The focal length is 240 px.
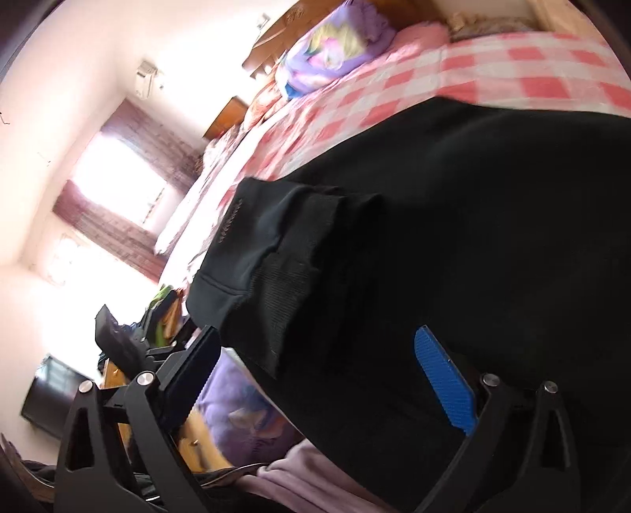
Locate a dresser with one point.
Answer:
[189,434]

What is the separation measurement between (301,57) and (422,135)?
1.233 m

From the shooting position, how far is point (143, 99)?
8.639 ft

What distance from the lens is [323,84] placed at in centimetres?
103.1

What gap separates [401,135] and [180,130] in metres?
4.701

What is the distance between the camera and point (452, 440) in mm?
73

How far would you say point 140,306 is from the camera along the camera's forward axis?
3402 mm

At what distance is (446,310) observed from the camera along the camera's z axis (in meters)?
0.106

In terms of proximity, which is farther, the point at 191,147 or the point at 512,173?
the point at 191,147

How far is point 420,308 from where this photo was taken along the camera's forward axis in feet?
0.381

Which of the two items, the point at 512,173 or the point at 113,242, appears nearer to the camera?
the point at 512,173

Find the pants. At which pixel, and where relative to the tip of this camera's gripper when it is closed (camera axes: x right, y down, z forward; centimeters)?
(454, 221), offset (7.3, -5.9, -1.2)

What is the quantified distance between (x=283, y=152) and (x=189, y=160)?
4225mm

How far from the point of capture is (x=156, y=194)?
3500 mm

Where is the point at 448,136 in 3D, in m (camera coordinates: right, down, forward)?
(0.095, -0.092, 0.141)

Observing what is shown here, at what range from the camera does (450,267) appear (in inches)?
4.43

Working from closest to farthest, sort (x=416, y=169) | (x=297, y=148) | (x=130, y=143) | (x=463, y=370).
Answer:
(x=463, y=370), (x=416, y=169), (x=297, y=148), (x=130, y=143)

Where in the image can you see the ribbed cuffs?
[292, 300]

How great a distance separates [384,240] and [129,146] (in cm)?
476.4

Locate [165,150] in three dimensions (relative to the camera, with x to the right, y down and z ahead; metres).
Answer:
(-2.723, -2.009, 3.364)
